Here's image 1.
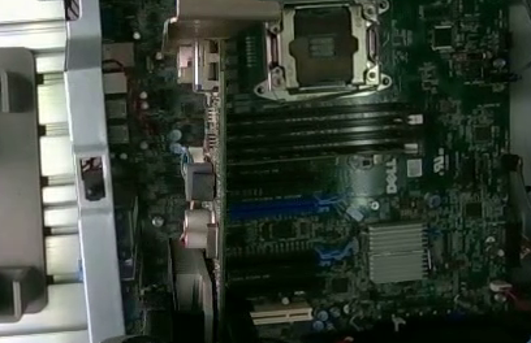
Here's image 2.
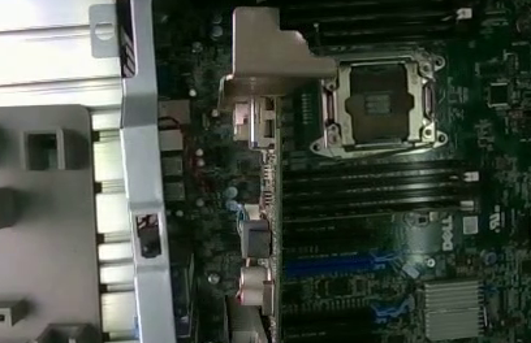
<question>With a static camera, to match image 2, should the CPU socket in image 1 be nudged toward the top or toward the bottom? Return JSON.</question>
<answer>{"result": "toward the bottom"}</answer>
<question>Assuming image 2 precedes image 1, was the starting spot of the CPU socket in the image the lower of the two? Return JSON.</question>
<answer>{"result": "yes"}</answer>
